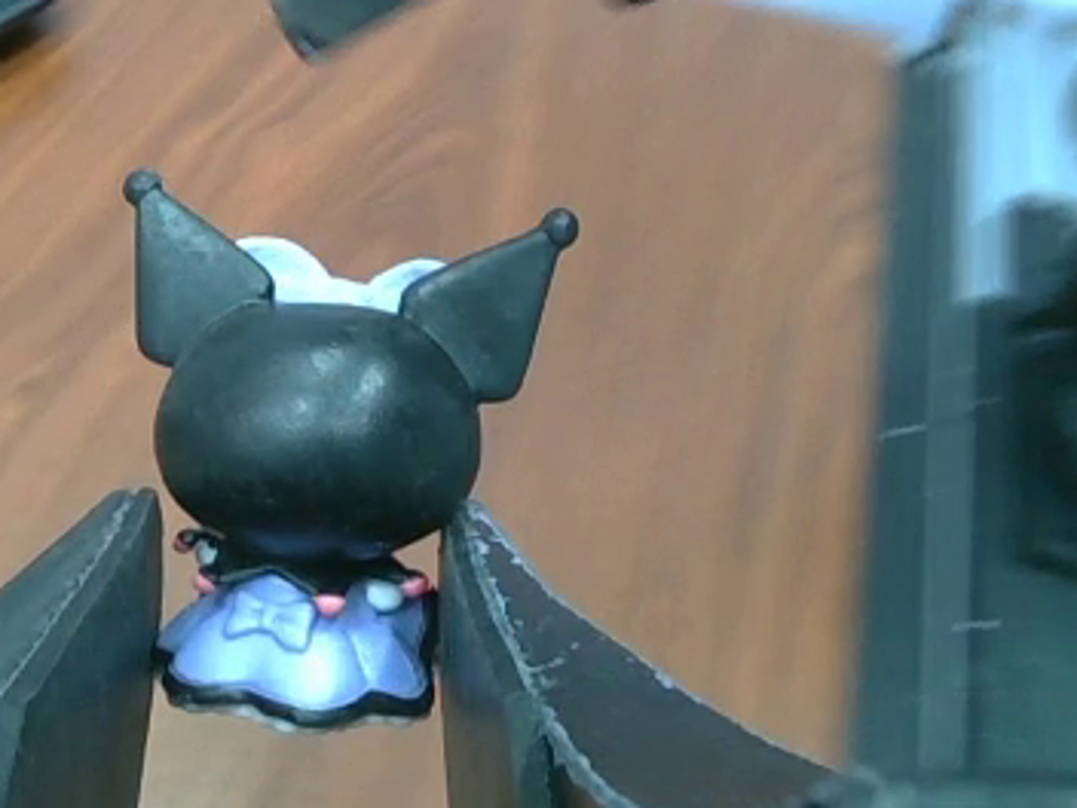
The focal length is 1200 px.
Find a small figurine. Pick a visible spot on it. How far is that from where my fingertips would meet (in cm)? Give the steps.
Where the fingertips would meet: pixel (299, 531), depth ~ 14.8 cm
Small figurine: pixel (322, 399), depth ~ 12.5 cm
Forward = object depth - fingertip depth = 12.5 - 14.8 = -2.3 cm
Right of the fingertips ~ 0.4 cm
Down from the fingertips ~ -1.8 cm
Total distance = sqrt(forward**2 + right**2 + down**2) = sqrt((-2.3)**2 + 0.4**2 + (-1.8)**2) = 2.9 cm
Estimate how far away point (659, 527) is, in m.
0.357
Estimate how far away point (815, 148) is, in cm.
52.1
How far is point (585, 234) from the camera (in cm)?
45.6
